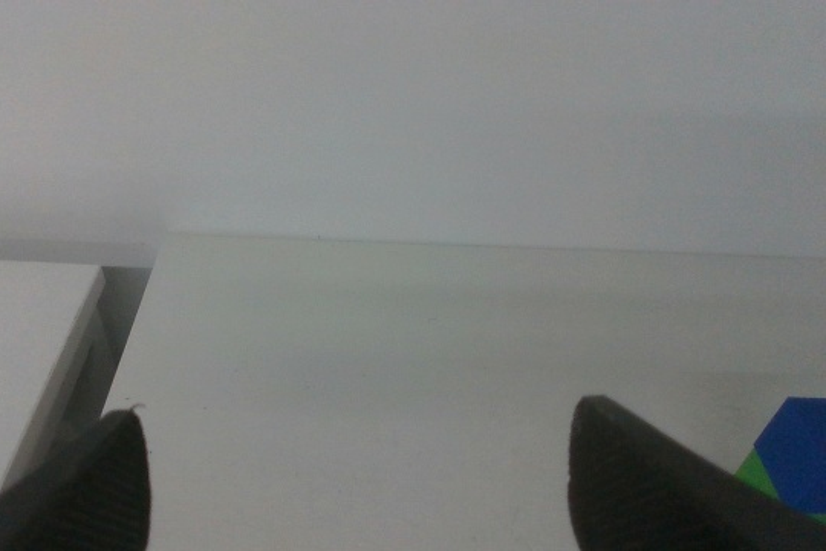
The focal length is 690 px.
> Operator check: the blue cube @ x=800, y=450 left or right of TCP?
Right.
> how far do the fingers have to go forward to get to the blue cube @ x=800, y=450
9.6 inches.
